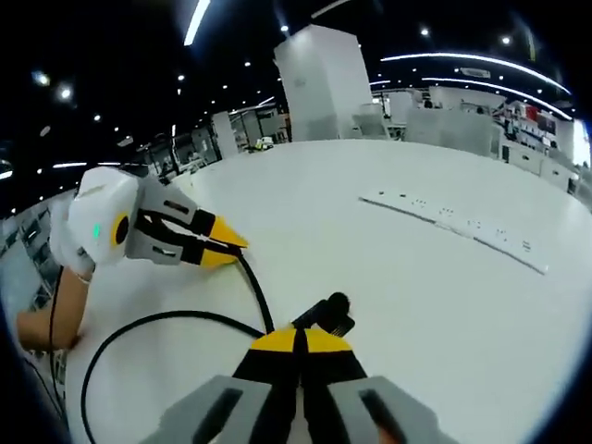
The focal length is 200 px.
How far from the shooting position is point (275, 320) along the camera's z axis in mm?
143

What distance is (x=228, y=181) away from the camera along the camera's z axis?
2.082 feet

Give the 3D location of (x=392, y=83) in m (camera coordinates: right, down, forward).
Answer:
(2.865, -4.642, 4.048)

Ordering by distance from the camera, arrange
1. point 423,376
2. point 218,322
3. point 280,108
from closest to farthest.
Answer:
point 423,376 < point 218,322 < point 280,108

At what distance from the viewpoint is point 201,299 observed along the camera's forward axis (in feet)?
0.579

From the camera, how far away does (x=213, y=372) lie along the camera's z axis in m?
0.107

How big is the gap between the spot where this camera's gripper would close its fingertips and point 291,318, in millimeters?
23

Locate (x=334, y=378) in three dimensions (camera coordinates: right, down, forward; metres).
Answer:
(0.015, 0.059, 0.064)

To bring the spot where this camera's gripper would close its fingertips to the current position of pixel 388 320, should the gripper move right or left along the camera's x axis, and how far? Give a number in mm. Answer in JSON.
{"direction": "right", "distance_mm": 53}

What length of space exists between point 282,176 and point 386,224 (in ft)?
1.167

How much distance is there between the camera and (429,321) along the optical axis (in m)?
0.107

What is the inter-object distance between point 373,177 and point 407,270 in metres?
0.268

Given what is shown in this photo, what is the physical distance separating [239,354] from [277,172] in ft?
1.714

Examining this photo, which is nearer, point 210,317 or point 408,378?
point 408,378

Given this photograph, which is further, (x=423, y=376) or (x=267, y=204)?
(x=267, y=204)

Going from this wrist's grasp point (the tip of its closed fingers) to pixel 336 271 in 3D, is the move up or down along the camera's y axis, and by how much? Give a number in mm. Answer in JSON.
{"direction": "up", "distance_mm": 23}

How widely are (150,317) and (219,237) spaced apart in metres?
0.126

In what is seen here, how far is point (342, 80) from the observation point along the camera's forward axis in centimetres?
213.0

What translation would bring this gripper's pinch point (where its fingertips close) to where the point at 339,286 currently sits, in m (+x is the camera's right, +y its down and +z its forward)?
(0.024, -0.013, 0.031)

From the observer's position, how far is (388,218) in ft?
0.749

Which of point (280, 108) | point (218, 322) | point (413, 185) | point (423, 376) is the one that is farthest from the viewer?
point (280, 108)

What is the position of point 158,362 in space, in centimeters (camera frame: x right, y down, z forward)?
(-12.5, 11.3, 11.2)

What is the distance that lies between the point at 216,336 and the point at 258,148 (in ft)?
4.337

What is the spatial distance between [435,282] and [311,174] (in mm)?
390

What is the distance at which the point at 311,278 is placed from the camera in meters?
0.174

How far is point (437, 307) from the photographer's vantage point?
11.3cm

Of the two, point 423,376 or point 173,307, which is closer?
point 423,376
